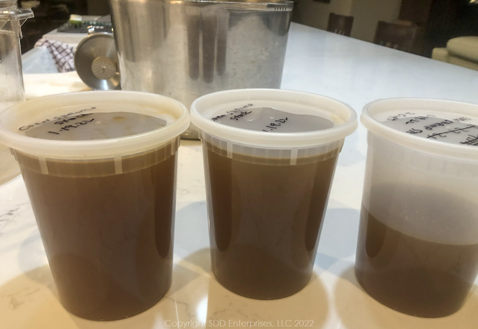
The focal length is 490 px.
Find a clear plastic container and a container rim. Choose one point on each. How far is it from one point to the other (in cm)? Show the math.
Clear plastic container: pixel (268, 183), depth ~ 32.1 cm
Container rim: pixel (277, 137), depth ~ 30.1 cm
Difference across the image ~ 3.0 cm
Depth difference = 32.1 - 30.1 = 2.0 cm
Straight-line distance = sqrt(difference across the image**2 + depth difference**2) = sqrt(3.0**2 + 2.0**2) = 3.6 cm
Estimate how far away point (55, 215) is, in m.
0.304
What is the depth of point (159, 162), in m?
0.315
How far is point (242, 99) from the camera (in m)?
0.401
